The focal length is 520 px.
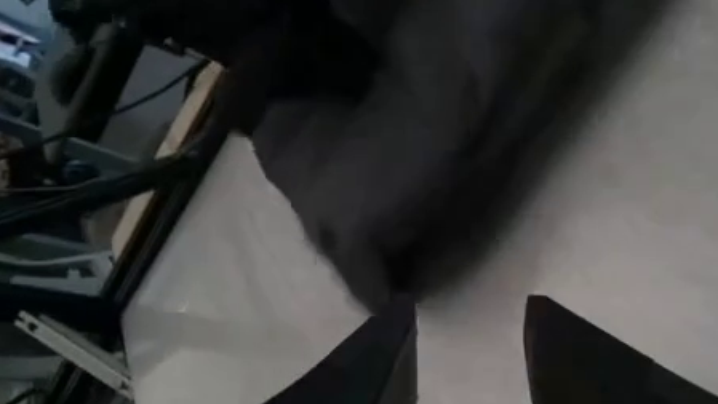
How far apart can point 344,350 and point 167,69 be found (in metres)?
0.996

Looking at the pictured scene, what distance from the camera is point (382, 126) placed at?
0.288 meters

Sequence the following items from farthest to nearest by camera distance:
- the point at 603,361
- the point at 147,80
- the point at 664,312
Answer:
the point at 147,80
the point at 664,312
the point at 603,361

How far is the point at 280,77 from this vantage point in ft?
1.047

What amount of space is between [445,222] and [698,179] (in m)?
0.147

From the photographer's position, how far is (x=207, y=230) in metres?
0.574

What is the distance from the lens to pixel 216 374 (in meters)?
0.467

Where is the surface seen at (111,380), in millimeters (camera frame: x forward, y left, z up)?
(601, 272, -199)

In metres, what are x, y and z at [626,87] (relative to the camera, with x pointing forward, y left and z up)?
(0.262, -0.142, 0.061)

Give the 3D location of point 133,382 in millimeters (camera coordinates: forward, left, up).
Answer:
(591, 245, -199)

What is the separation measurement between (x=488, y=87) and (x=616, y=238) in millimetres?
97

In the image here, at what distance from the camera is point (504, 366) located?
0.865 ft

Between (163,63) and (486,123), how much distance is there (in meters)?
0.853

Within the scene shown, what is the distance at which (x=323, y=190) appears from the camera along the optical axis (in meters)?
0.303

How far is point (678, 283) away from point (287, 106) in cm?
23.7

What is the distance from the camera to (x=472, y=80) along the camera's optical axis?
25.1 cm

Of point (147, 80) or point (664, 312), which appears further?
point (147, 80)

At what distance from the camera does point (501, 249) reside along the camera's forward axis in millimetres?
288

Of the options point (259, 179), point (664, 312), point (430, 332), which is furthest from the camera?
point (259, 179)

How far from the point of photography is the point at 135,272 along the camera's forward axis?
2.172 feet

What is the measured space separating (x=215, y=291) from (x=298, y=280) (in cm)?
13.3

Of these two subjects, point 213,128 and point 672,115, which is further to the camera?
point 213,128

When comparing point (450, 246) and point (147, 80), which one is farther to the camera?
point (147, 80)
